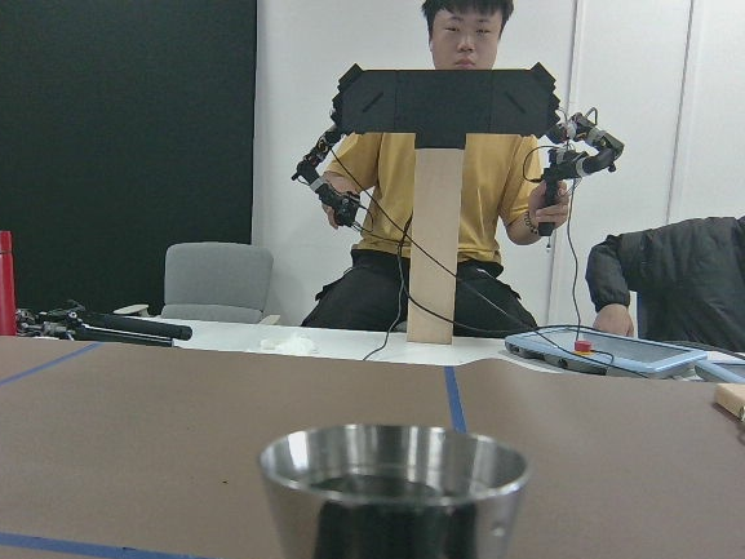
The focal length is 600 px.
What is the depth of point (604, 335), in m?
1.218
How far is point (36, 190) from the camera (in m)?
2.474
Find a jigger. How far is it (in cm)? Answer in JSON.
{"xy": [393, 515], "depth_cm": 14.7}
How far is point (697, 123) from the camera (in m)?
2.312
